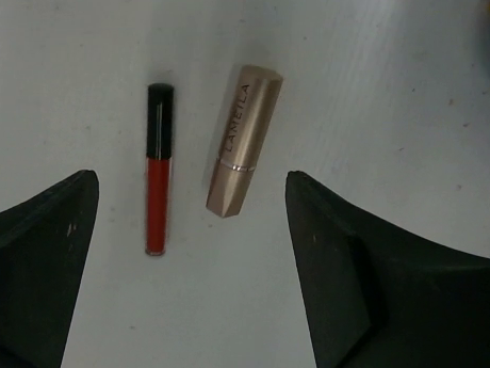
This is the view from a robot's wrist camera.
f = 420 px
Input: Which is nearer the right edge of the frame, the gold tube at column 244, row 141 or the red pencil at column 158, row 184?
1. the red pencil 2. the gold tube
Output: 2
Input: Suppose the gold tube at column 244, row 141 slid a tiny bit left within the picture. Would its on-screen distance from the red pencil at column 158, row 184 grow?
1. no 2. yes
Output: 1
